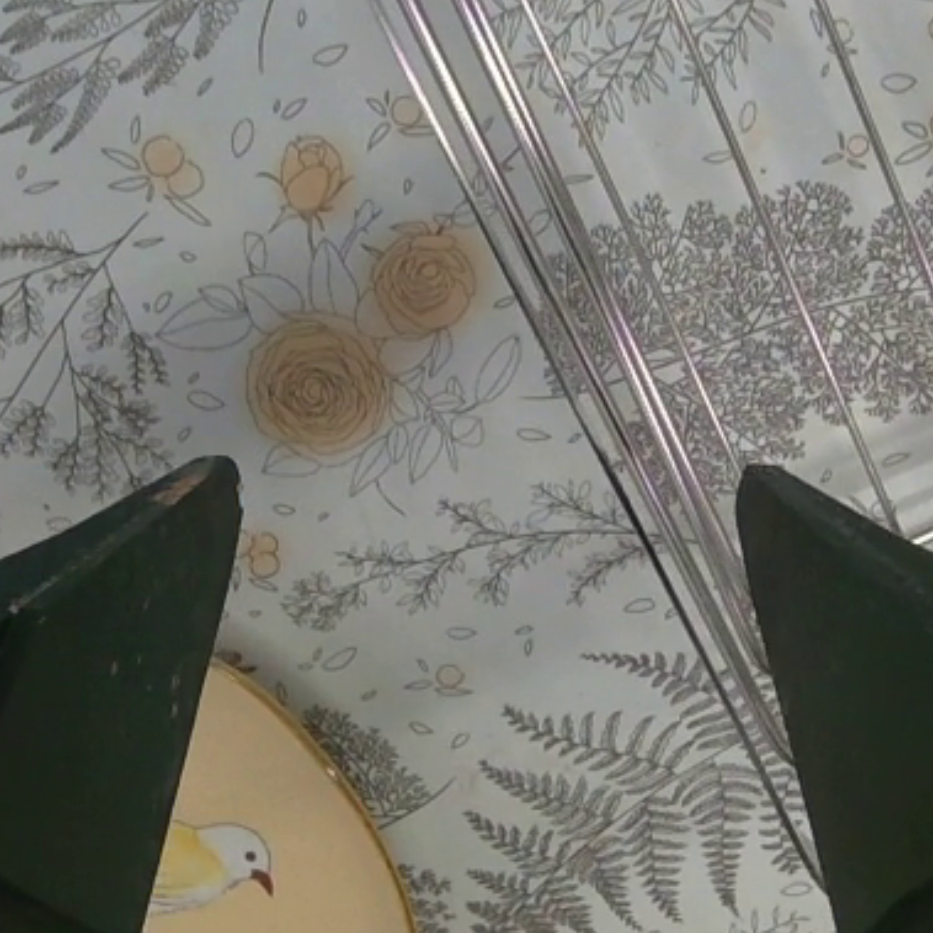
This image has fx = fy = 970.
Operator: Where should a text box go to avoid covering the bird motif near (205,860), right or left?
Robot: right
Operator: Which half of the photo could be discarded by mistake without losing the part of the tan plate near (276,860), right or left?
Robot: right
